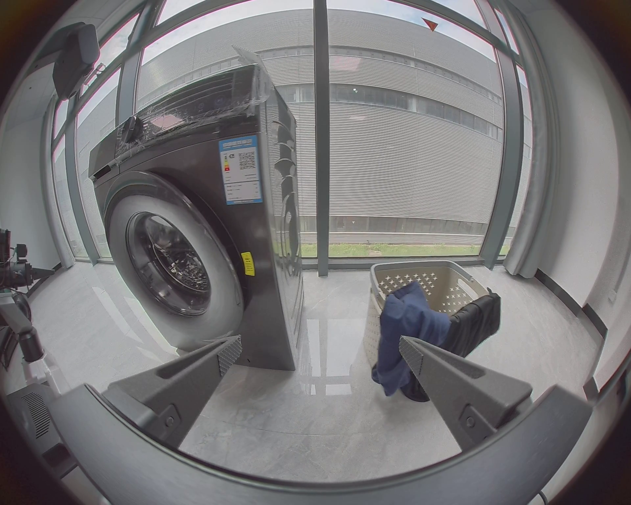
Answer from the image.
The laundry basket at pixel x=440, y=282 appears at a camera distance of 59.8 centimeters.
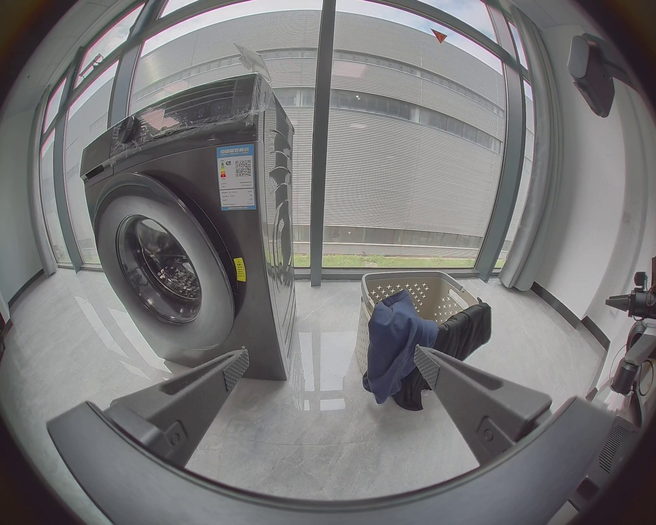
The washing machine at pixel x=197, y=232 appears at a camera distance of 25.3 centimeters.
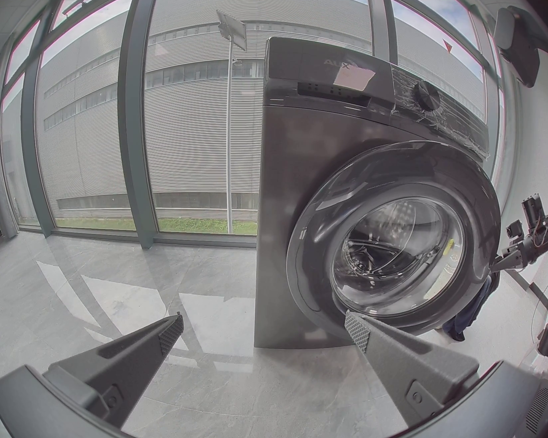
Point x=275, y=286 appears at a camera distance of 38.7 centimeters.
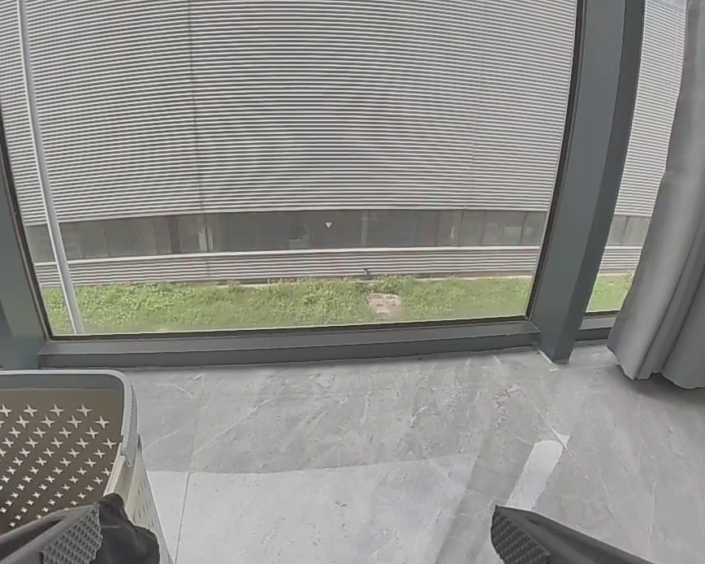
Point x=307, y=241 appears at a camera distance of 105.9 centimeters.
